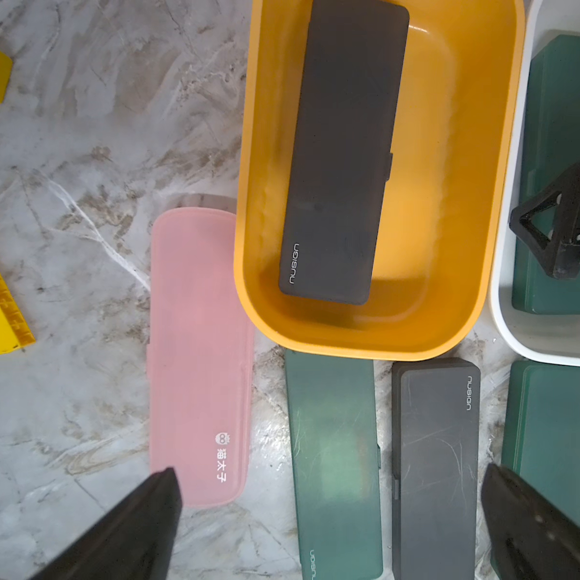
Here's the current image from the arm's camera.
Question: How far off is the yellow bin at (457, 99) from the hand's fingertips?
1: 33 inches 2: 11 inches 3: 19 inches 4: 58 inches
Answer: 2

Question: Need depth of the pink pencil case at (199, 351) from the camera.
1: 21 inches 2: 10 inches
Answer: 2

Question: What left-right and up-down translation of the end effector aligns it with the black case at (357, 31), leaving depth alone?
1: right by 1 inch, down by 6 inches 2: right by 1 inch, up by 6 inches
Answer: 2

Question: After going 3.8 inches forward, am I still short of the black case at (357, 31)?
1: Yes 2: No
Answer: 1

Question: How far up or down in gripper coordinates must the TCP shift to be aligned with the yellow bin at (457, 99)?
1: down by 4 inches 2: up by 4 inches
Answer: 2

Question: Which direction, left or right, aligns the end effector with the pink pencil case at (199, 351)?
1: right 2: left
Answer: 2

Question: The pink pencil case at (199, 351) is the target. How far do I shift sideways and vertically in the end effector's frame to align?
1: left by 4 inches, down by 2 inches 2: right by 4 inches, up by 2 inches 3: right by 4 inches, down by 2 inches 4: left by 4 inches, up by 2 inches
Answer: 1

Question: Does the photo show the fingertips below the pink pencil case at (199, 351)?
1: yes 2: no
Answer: 1

